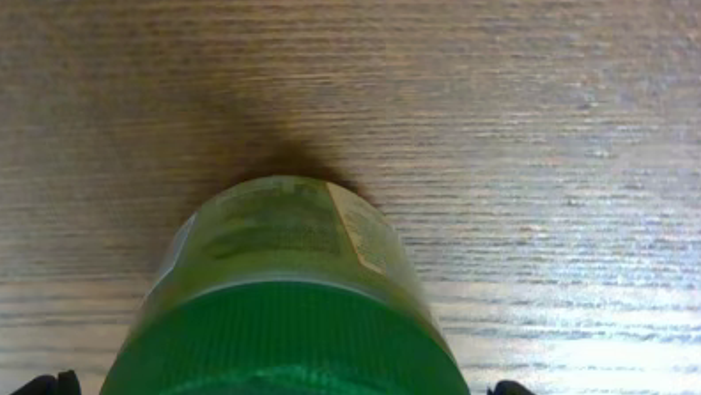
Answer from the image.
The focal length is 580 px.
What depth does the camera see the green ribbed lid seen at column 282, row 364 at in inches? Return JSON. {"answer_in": 2.9}
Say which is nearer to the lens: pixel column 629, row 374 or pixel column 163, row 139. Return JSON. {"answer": "pixel column 163, row 139"}
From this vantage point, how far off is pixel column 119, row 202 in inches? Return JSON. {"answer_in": 5.8}
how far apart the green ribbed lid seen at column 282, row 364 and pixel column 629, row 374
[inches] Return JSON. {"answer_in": 5.6}
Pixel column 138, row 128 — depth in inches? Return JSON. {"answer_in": 5.6}
